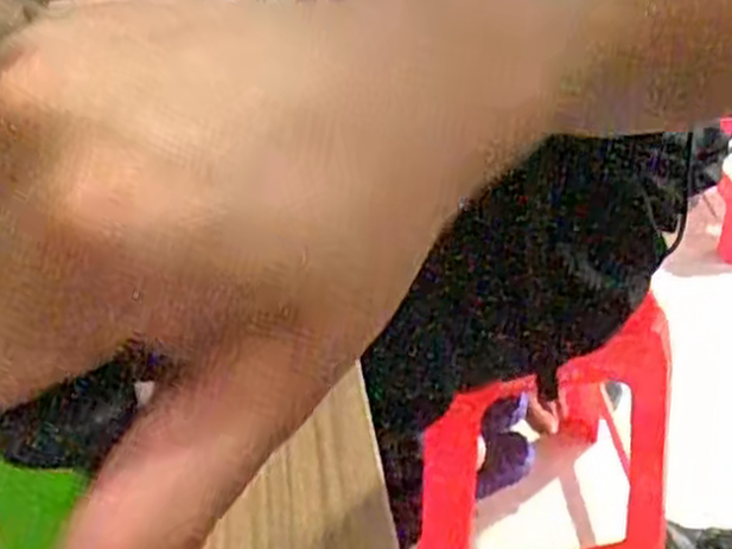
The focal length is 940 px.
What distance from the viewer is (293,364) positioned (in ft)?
0.555

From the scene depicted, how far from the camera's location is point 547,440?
132.3cm

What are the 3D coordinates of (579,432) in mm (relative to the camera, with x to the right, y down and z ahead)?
(303, 223, 1328)

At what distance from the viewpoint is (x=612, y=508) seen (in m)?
1.370

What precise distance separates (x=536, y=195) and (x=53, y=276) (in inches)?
29.95

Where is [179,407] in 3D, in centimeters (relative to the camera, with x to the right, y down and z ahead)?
(-3.1, 2.2, 16.3)

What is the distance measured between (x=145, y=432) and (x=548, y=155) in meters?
0.703

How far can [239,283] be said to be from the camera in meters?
0.160

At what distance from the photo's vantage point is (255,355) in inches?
6.52

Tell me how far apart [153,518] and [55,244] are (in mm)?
47

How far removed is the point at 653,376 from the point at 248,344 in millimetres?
911

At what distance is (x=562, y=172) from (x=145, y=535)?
73.2cm

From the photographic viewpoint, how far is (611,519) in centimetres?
137.1

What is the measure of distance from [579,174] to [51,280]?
0.744 metres

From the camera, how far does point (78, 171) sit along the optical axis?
14.8cm

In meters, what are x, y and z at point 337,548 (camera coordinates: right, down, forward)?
(-0.012, 0.116, 0.407)

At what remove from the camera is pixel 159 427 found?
6.40 inches

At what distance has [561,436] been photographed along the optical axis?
4.354 ft
